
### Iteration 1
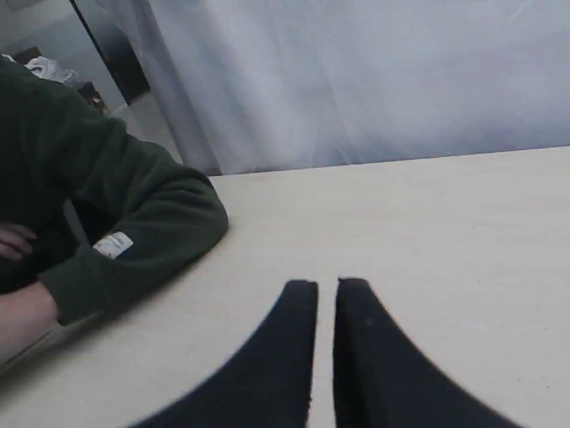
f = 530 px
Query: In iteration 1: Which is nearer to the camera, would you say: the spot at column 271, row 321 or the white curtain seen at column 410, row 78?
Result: the spot at column 271, row 321
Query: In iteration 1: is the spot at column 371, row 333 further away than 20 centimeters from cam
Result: no

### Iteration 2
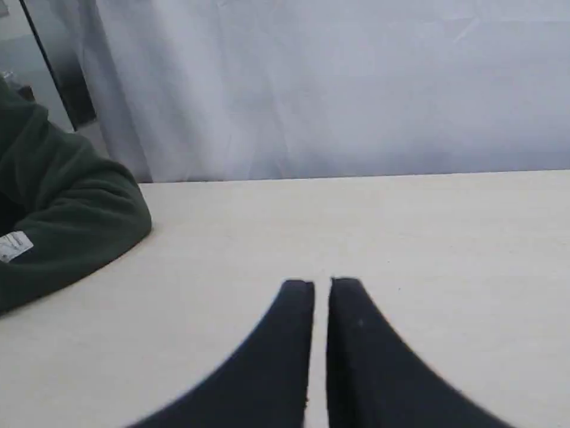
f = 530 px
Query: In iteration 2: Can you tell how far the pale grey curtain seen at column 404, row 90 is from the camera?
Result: 71.1 centimeters

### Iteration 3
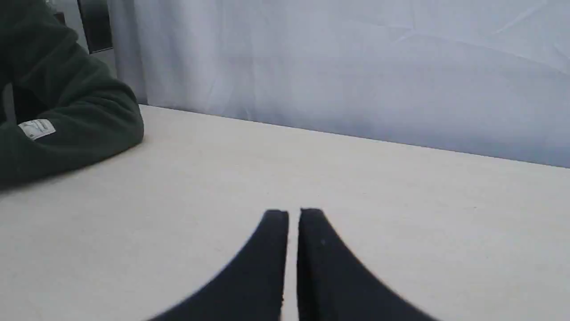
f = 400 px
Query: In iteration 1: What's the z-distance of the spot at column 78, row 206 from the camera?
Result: 85.7 centimeters
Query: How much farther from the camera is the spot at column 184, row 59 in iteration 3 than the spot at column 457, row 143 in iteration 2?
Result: 16.7 centimeters
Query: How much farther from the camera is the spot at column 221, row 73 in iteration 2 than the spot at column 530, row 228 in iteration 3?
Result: 36.1 centimeters
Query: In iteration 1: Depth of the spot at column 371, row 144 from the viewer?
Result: 84.6 centimeters
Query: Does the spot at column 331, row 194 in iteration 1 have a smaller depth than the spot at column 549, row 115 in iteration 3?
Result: no
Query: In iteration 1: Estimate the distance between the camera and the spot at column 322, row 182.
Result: 83.3 centimeters
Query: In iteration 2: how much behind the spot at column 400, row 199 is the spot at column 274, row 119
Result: 15.9 centimeters
